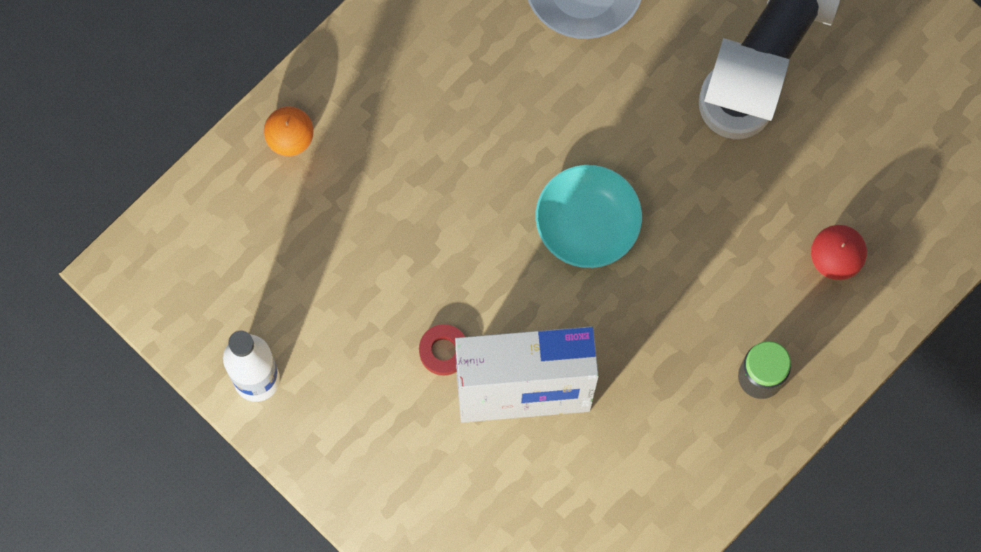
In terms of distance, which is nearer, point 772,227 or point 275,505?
point 772,227

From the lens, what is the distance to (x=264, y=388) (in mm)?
3216

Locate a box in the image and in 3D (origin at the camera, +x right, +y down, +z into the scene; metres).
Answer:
(526, 374), at (0.044, 0.119, 3.043)

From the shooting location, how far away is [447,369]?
3271 mm

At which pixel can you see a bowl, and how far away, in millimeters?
(588, 216), 3335 millimeters

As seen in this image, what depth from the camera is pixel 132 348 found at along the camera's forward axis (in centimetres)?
397.9

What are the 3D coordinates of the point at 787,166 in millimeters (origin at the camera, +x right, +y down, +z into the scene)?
(396, -146, 3357)

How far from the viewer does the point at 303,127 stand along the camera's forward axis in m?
3.308

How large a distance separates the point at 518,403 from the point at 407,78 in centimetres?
49.6

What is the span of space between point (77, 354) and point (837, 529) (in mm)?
1221

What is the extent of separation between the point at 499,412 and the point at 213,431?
2.785ft

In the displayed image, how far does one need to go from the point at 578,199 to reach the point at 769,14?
1.400 ft

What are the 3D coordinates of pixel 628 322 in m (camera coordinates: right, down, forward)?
(0.181, 0.061, 3.306)

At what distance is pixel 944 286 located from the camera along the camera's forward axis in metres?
3.320

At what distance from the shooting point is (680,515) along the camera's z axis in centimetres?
324.8

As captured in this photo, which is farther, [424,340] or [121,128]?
[121,128]

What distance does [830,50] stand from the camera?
3.395 metres

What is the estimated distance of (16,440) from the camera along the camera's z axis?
3.944 m

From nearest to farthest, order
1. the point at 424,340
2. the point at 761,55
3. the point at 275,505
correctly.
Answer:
the point at 761,55, the point at 424,340, the point at 275,505
